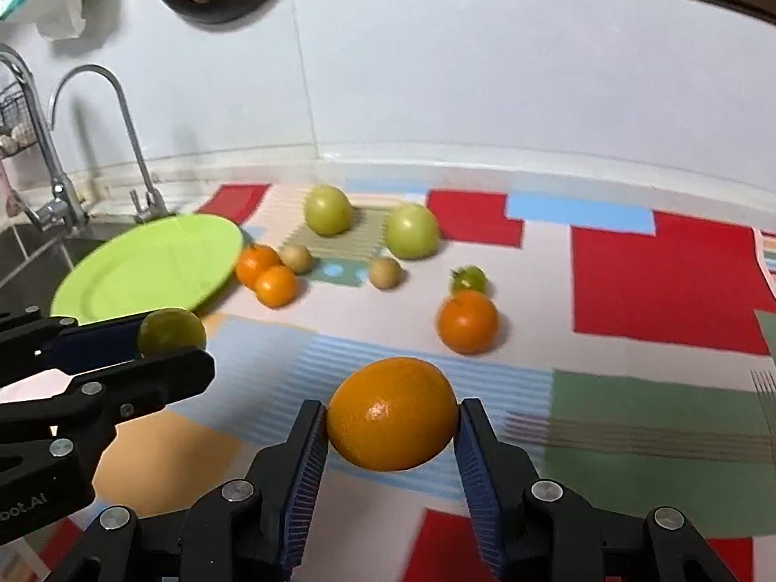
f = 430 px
**Is the green tomato at (470, 277) farther from the camera or closer to it than the sink tap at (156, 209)?**
closer

**Suppose the orange at (393, 414) doesn't move. Would the lime-green plate at (175, 262) have to travel farther from the camera or closer to the camera to reach it?**
closer

**To get to the orange at (393, 414), must the lime-green plate at (175, 262) move right or left in the picture?**
right

**Would you say the orange at (393, 414) is wider than 80 millimeters?**
No

**Toward the green tomato at (470, 277): must the lime-green plate at (175, 262) shift left or right in the frame?**
right

